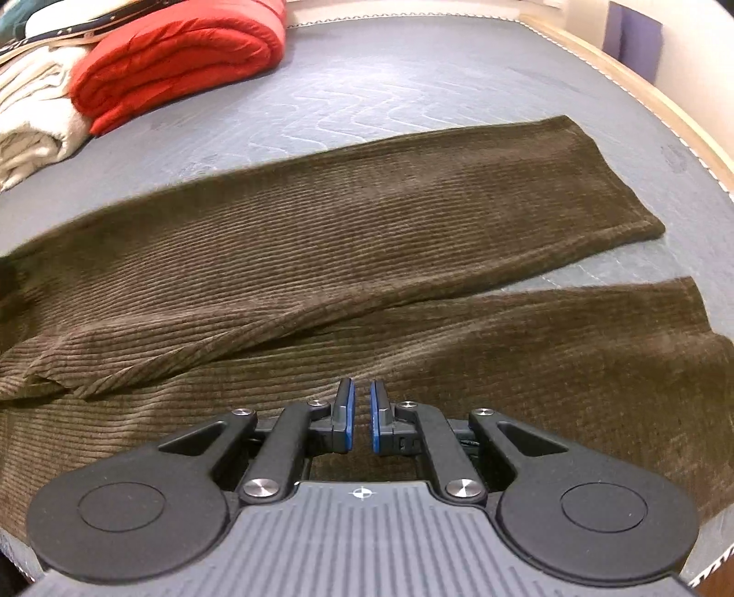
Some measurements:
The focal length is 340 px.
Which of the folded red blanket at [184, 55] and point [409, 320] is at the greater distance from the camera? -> folded red blanket at [184, 55]
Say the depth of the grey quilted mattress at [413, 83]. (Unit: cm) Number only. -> 52.8
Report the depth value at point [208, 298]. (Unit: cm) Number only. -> 29.2
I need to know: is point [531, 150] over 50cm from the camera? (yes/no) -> no
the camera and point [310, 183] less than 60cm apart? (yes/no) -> yes
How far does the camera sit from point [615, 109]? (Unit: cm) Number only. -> 46.4
